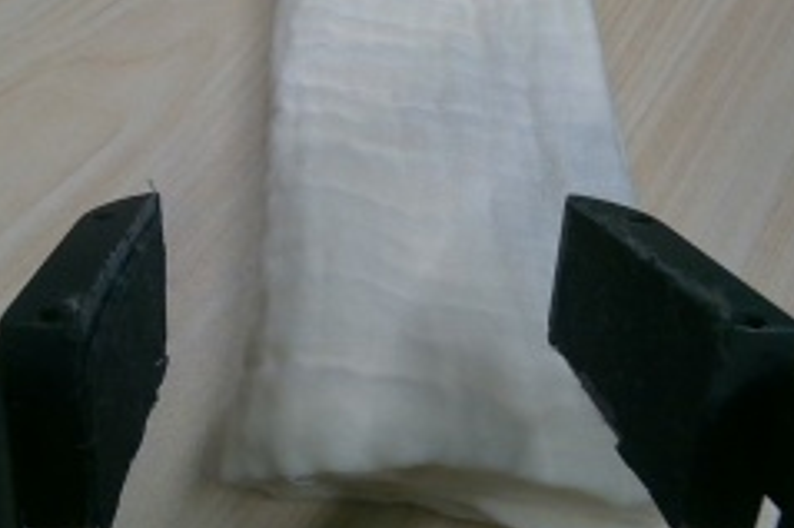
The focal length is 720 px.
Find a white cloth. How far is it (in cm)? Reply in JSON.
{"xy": [413, 400], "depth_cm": 13.3}
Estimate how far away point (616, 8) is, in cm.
18.4
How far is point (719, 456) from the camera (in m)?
0.07
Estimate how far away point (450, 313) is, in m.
0.14
